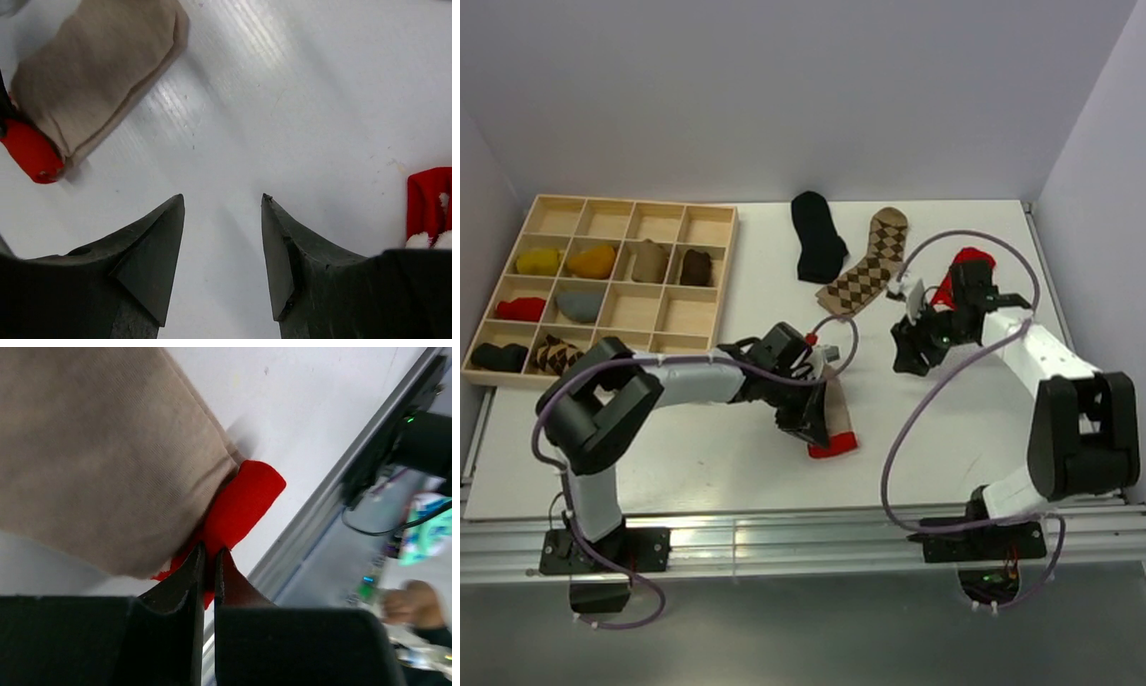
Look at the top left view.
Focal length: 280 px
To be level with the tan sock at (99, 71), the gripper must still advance 12cm.
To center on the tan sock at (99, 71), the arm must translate left.
